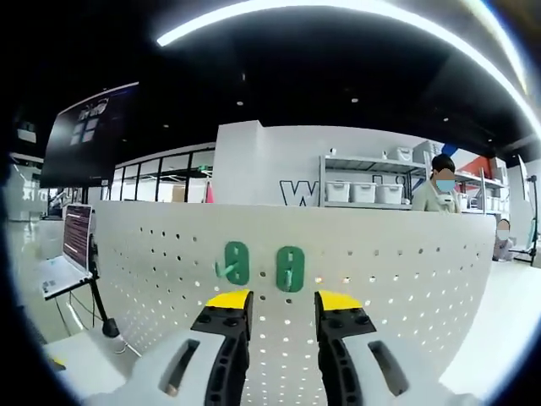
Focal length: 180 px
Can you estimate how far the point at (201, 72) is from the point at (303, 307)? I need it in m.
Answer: Approximately 2.62 metres
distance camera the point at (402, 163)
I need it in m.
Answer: Approximately 1.94 metres
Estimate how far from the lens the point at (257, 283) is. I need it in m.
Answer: Approximately 0.16 metres
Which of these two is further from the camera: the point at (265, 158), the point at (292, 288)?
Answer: The point at (265, 158)
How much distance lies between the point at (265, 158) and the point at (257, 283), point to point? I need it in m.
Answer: Approximately 2.72 metres
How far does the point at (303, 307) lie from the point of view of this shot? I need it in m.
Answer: Approximately 0.15 metres
